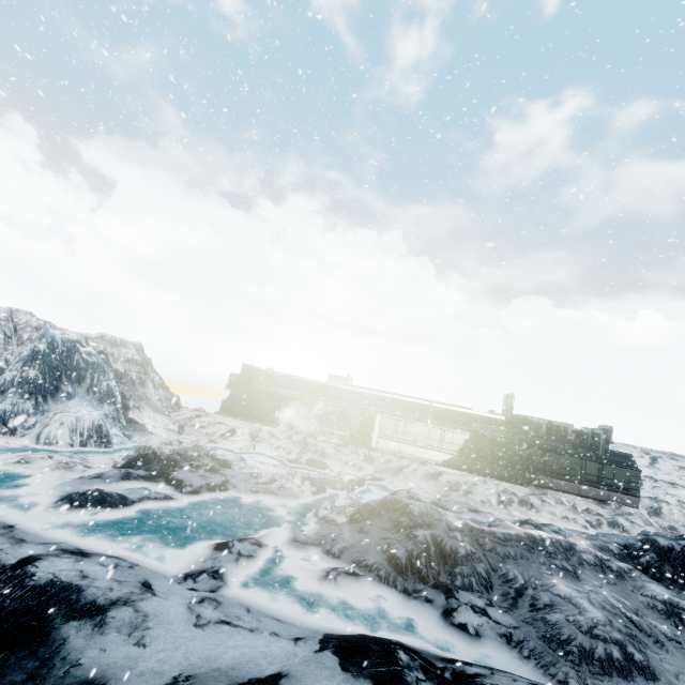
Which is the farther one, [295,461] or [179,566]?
[295,461]

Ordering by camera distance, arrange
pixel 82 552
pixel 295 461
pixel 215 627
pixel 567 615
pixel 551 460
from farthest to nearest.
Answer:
pixel 551 460 > pixel 295 461 > pixel 567 615 > pixel 82 552 > pixel 215 627

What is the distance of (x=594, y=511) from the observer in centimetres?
2094

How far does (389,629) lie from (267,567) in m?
3.54

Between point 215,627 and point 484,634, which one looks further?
point 484,634

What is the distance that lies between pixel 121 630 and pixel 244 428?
19619 millimetres

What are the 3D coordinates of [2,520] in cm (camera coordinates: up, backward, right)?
(-452, -870, -863)

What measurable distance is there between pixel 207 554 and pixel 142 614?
3.02 metres

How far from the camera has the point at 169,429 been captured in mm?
22344

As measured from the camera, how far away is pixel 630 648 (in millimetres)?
7602

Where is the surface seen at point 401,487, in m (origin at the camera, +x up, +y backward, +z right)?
(-8.81, -20.81, 3.61)

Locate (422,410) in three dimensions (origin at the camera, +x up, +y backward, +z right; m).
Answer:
(-5.80, -29.25, 6.81)

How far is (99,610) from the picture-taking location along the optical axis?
19.6 ft

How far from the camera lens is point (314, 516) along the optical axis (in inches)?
522

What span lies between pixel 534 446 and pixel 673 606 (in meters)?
15.7

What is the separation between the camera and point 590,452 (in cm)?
2489

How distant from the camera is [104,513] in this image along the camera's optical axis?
10.3m

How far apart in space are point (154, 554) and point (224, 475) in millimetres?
6572

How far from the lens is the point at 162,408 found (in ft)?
86.1

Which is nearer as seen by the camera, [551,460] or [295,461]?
[295,461]

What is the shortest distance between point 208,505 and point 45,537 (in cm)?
521

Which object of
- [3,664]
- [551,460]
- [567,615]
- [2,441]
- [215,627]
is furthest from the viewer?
[551,460]

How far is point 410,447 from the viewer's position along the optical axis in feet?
88.1
